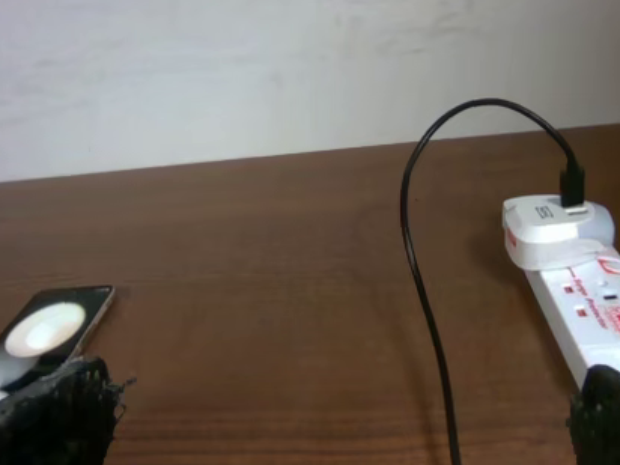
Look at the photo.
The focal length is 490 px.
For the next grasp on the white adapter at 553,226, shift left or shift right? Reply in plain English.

Right, no doubt.

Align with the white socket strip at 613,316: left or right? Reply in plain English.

Right, that's it.

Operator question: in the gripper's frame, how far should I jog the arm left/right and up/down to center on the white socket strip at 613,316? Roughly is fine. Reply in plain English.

The gripper should go 0.16 meters right and 0.11 meters down.

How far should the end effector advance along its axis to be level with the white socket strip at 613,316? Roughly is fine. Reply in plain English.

0.17 meters forward.

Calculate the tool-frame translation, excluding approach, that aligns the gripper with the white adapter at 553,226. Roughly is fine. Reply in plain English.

In the gripper's frame, pointing the fingers straight at the white adapter at 553,226 calls for a shift of 0.14 meters right and 0.08 meters down.

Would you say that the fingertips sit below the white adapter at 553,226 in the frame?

Yes.

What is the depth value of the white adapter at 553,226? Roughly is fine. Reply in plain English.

Somewhere near 0.33 meters.

